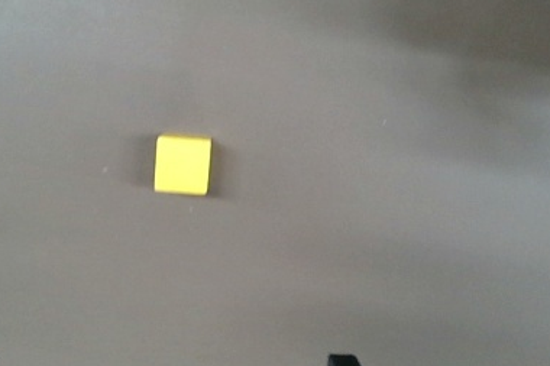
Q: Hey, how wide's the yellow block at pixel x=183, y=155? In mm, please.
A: 50 mm
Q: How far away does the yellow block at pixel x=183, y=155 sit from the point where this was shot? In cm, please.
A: 51.8 cm
